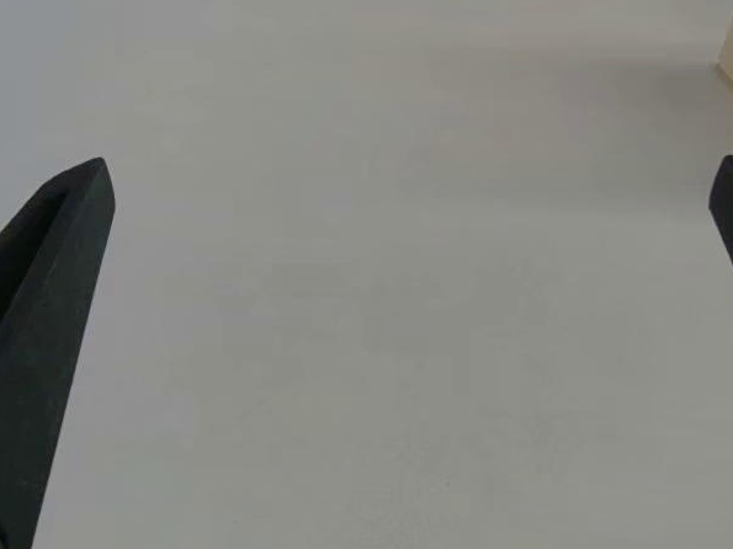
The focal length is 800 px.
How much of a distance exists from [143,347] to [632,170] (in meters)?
0.18

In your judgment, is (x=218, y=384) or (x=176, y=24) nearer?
(x=218, y=384)

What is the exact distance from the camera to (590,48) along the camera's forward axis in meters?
0.34

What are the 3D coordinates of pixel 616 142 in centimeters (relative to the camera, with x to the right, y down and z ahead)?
(9.3, -5.0, 29.3)

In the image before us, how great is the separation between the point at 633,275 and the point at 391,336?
81mm

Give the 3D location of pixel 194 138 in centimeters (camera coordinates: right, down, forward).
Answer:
(-6.0, -4.8, 27.3)

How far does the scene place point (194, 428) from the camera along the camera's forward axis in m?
0.19

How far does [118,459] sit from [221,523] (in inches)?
1.15

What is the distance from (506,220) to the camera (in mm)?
257

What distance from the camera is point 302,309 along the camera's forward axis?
0.22 m

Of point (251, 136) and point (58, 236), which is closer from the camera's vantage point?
point (58, 236)

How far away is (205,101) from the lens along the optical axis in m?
0.29

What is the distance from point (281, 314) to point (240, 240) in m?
0.03

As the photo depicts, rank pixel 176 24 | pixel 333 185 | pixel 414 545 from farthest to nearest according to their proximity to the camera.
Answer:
pixel 176 24 → pixel 333 185 → pixel 414 545

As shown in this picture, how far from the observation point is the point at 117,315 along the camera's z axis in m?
0.22

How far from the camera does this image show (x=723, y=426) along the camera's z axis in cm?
20.8

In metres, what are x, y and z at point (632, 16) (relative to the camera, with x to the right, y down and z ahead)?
(0.125, -0.122, 0.366)

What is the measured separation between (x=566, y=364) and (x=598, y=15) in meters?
0.21

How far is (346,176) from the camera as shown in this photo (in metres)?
0.27

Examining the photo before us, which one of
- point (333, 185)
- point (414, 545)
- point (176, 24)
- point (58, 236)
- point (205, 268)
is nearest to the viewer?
point (58, 236)

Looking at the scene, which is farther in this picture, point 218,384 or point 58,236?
point 218,384

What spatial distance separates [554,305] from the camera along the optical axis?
0.23 meters

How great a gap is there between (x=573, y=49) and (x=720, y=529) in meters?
0.22
